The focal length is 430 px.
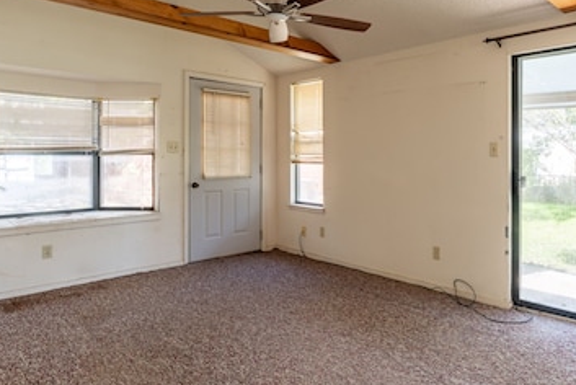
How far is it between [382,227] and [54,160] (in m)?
3.52

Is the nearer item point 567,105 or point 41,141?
point 567,105

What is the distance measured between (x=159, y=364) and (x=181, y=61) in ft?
11.0

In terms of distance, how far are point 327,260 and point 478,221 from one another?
6.75ft

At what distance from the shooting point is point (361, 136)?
15.2 ft

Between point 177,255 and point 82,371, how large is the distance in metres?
2.39

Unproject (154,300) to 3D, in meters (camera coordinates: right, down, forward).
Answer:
(-1.11, 0.93, 4.03)

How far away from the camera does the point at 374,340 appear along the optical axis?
118 inches

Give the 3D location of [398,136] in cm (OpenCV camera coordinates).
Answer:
(115, -58, 423)

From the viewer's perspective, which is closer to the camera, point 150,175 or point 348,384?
point 348,384

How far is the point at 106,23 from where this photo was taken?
4.58m

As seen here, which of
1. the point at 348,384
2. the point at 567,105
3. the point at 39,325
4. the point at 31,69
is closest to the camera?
the point at 348,384

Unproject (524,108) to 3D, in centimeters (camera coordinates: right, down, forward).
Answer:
(200, -71, 330)

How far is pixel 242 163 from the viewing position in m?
5.64

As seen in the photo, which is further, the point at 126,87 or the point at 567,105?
the point at 126,87

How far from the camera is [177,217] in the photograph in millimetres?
5152

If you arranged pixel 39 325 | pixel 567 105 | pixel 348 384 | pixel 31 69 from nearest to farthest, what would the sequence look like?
1. pixel 348 384
2. pixel 567 105
3. pixel 39 325
4. pixel 31 69

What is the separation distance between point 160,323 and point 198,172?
2147mm

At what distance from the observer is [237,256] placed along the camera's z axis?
18.1ft

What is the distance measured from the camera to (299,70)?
5.40 metres

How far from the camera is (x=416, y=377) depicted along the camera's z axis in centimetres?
245

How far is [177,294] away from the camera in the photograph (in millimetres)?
4188

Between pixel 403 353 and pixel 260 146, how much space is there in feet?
11.8
